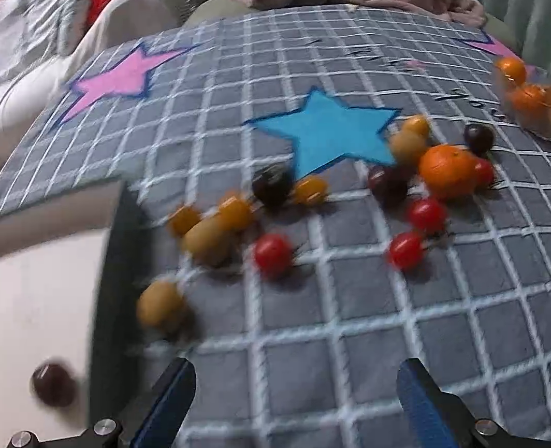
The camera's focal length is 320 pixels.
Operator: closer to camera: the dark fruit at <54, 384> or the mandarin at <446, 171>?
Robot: dark fruit
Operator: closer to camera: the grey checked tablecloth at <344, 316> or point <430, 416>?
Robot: point <430, 416>
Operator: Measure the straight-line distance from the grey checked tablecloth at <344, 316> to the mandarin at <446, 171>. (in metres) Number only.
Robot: 0.109
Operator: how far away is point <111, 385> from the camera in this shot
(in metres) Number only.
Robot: 0.125
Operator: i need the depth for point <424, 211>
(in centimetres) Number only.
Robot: 16.9
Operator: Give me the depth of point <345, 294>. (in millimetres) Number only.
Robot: 160
